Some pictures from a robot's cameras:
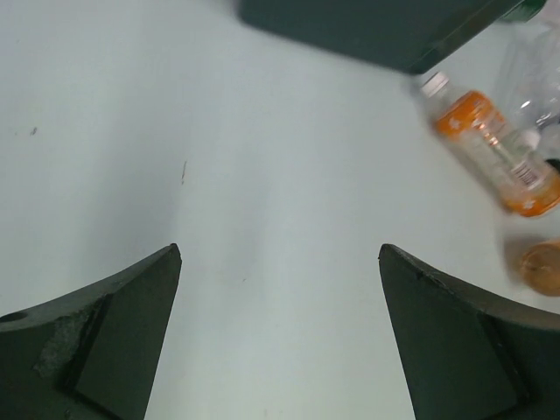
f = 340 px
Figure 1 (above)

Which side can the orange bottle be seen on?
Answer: right
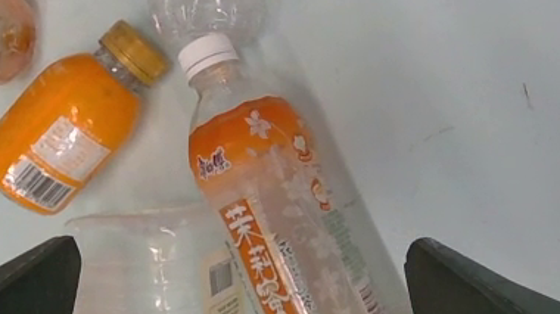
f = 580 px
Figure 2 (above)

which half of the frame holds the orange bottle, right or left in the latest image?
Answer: left
